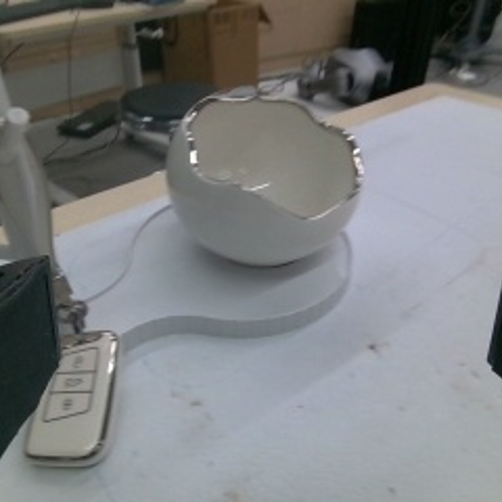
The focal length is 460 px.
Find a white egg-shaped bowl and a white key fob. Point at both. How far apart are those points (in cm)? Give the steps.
White egg-shaped bowl: pixel (262, 164), depth ≈ 36.1 cm
White key fob: pixel (70, 429), depth ≈ 23.2 cm
Offset in the image plane ≈ 19.4 cm
Depth offset = 36.1 − 23.2 = 12.9 cm
Total distance = √(offset in the image plane² + depth offset²) = √(19.4² + 12.9²) = 23.3 cm
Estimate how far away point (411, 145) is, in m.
0.537
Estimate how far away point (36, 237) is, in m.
0.220
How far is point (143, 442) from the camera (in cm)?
23.1
